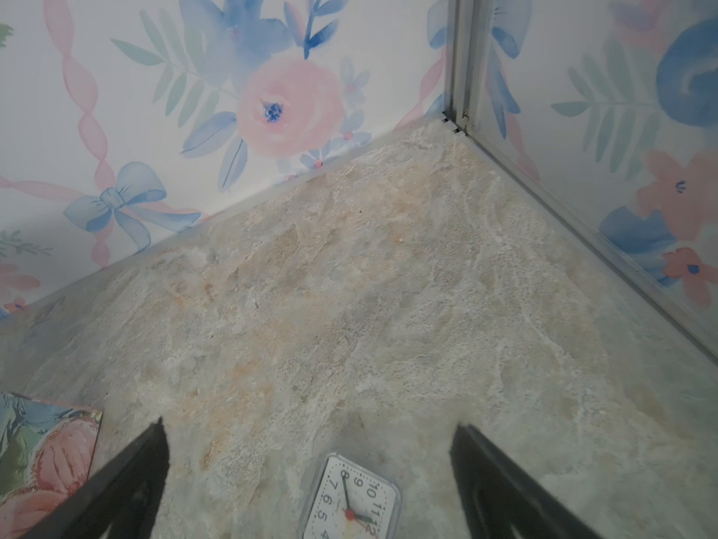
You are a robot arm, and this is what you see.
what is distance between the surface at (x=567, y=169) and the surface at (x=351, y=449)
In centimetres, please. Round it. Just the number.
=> 35
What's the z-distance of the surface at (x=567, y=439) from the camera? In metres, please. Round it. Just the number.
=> 0.24
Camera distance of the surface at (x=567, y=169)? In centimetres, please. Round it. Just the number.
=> 37
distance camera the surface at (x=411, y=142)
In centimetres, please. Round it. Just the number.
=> 43
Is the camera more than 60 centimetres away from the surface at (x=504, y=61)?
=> no
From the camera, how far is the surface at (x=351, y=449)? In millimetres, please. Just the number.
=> 247
